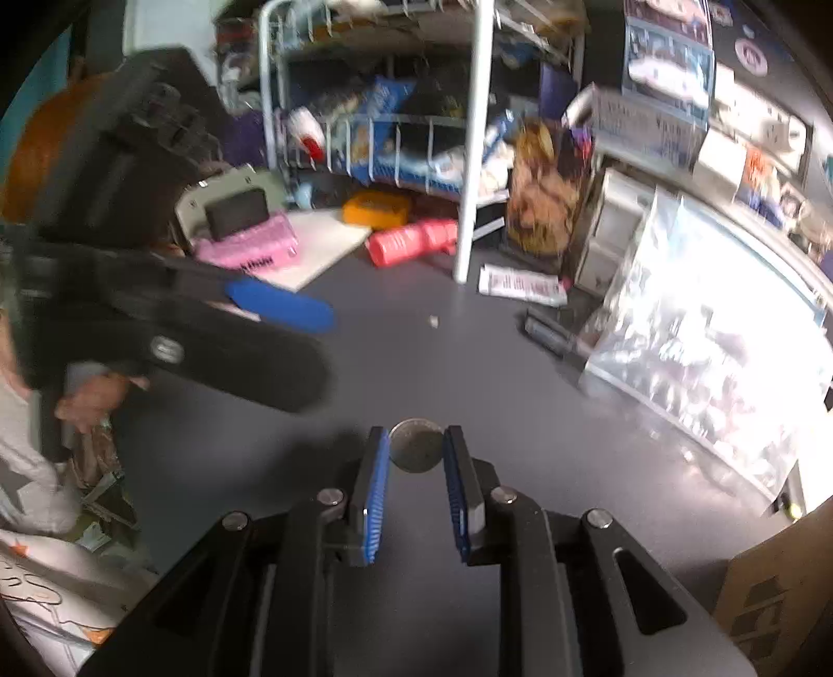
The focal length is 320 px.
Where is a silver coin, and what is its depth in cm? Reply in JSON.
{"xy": [417, 446], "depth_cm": 13.1}
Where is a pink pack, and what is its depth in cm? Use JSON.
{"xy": [250, 250], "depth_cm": 27.3}
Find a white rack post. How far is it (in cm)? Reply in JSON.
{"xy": [471, 157], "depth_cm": 20.8}
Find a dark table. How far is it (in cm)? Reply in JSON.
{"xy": [469, 365], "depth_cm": 22.1}
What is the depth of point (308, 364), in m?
0.073
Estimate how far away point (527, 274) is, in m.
0.306
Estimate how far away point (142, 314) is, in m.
0.051
